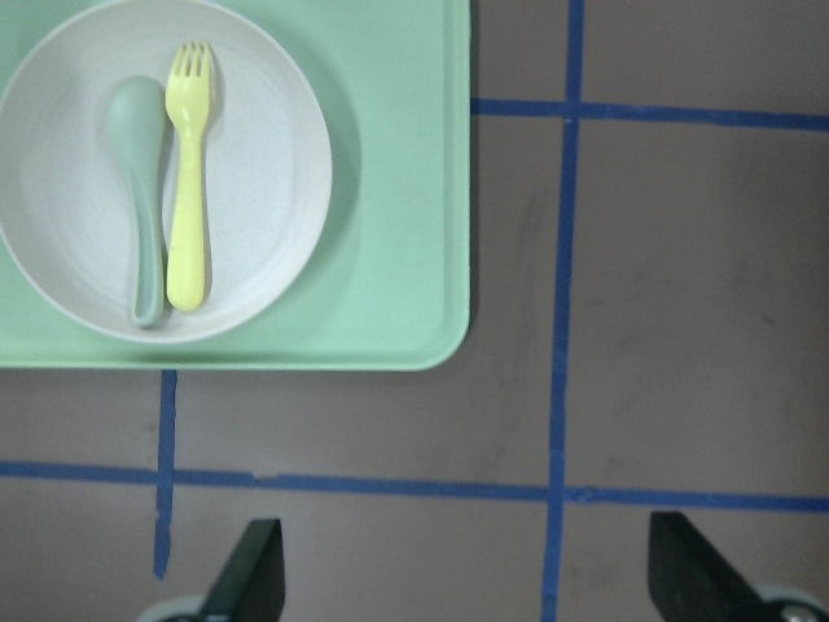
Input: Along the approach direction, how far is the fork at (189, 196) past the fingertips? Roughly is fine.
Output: ~21 cm
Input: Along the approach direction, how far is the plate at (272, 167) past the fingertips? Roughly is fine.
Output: ~22 cm
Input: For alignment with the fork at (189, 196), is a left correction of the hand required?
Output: yes
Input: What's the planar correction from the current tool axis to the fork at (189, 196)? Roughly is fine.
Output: 15 cm to the left; 11 cm up
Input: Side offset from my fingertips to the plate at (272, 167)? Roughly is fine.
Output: 10 cm to the left
